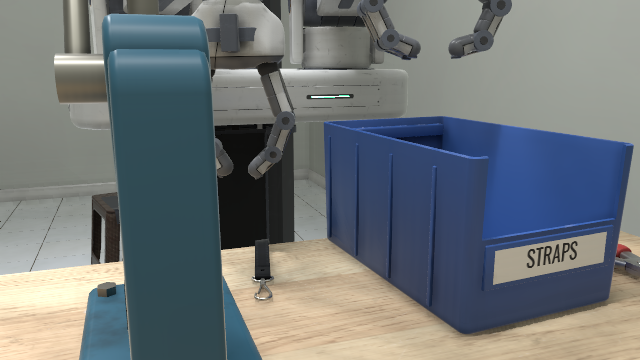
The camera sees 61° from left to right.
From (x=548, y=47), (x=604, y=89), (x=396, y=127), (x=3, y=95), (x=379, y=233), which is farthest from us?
(x=3, y=95)

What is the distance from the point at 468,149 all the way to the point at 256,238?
715 mm

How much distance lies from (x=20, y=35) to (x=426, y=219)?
4.46 m

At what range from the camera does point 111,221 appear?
236.6 cm

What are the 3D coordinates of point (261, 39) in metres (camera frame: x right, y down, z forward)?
(-0.051, -0.123, 0.474)

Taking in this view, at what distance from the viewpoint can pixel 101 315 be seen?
35.3 cm

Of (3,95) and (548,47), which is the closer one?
(548,47)

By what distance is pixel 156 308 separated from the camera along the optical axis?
212 millimetres

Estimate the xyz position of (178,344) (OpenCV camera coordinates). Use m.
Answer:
(-0.057, 0.066, 0.217)

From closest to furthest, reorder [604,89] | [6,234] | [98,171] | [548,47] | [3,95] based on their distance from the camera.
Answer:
[604,89]
[548,47]
[6,234]
[3,95]
[98,171]

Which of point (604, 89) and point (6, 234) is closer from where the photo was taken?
point (604, 89)

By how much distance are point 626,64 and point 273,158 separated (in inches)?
66.78

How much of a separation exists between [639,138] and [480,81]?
0.88m

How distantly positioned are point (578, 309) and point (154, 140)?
35.0cm

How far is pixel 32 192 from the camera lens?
4271 millimetres

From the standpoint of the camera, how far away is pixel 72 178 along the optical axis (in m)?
4.36

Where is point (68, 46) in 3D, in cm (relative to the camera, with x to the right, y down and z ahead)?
(-13.2, -7.0, 28.4)

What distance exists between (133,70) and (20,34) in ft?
14.87

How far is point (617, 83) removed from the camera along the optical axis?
181.9 centimetres

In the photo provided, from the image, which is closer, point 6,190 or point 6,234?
point 6,234

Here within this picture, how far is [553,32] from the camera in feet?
6.80

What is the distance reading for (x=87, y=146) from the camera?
4352 mm

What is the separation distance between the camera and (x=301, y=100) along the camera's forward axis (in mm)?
922
